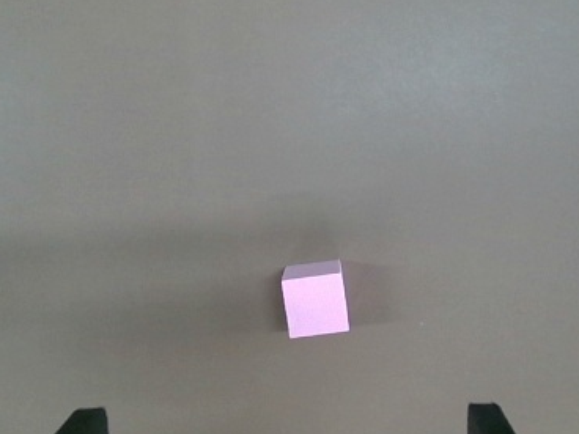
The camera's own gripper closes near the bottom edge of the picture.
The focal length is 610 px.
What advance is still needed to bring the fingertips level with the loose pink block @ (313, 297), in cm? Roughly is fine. The loose pink block @ (313, 297): 43 centimetres.
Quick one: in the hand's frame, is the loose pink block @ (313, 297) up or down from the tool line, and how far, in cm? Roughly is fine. You'd move 9 centimetres down.
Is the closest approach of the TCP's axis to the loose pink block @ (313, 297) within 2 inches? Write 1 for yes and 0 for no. 0
